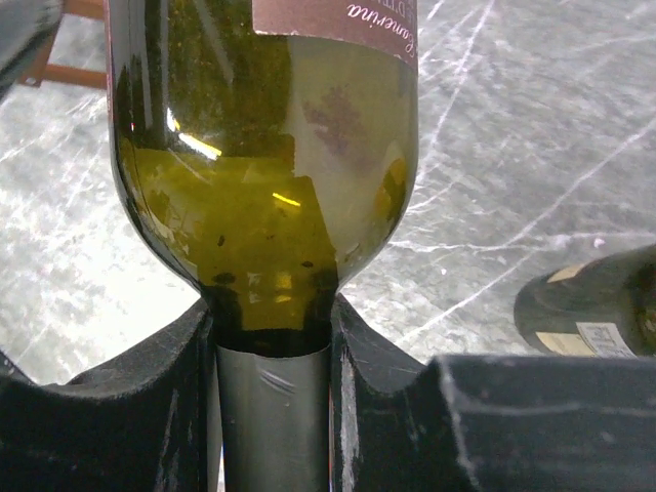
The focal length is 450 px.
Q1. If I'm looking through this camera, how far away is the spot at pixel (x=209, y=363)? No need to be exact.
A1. Approx. 4 inches

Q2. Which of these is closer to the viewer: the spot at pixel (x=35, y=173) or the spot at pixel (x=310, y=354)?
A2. The spot at pixel (x=310, y=354)

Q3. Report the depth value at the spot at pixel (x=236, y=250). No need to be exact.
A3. Approx. 4 inches

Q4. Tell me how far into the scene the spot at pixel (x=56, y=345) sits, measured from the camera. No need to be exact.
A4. Approx. 18 inches

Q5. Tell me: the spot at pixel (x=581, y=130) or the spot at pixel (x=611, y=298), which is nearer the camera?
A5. The spot at pixel (x=611, y=298)

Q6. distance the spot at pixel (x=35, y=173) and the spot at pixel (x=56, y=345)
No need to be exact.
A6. Approx. 8 inches

